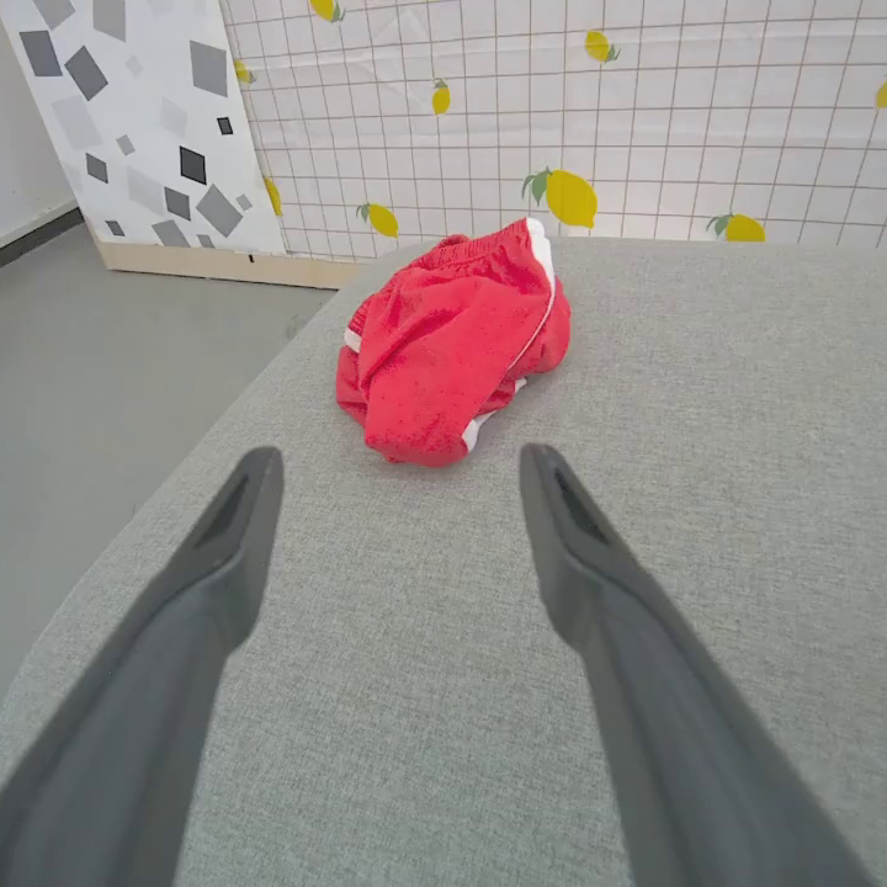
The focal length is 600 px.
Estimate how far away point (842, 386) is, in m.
0.30
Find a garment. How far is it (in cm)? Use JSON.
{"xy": [447, 352], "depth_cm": 29.7}
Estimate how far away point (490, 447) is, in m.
0.31
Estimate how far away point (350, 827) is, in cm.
20.1
